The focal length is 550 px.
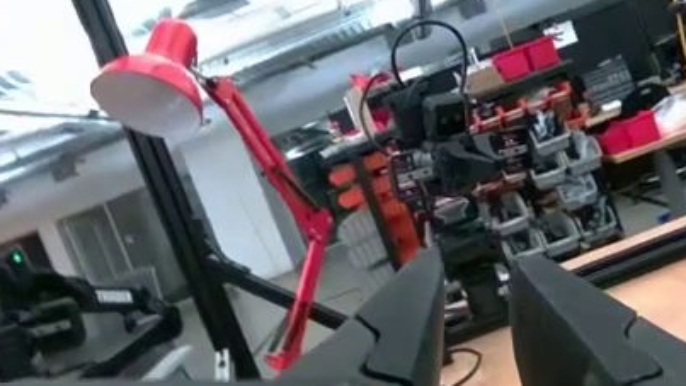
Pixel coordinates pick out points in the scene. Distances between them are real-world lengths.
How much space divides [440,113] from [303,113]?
4.297m

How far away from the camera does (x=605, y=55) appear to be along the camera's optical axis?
4079mm

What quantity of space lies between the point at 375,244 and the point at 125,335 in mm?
1758

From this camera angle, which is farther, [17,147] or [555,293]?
[17,147]

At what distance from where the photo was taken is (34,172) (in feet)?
16.391

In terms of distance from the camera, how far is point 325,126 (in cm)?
485.7

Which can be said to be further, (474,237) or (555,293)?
(474,237)

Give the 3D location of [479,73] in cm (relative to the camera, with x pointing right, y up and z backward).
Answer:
(56.4, 49.1, -221.3)

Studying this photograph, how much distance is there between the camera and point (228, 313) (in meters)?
0.797

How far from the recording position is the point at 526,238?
89.38 inches

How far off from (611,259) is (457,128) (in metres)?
0.327

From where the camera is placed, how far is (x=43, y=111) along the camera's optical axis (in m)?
4.814

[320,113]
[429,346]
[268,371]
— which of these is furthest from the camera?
[320,113]

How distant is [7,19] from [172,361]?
2.994 metres

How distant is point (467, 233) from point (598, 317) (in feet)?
2.267

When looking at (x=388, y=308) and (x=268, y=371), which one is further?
(x=268, y=371)

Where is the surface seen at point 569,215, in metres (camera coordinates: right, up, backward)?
(0.925, -0.091, -2.158)

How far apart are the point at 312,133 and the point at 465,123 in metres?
4.253

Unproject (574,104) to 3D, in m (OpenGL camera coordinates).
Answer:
(0.953, 0.364, -2.158)

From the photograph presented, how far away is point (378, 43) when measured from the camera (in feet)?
15.913

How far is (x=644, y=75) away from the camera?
4004 mm

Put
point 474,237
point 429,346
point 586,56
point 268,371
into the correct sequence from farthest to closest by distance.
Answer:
point 586,56 > point 268,371 > point 474,237 > point 429,346

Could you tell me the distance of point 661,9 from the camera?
3965mm
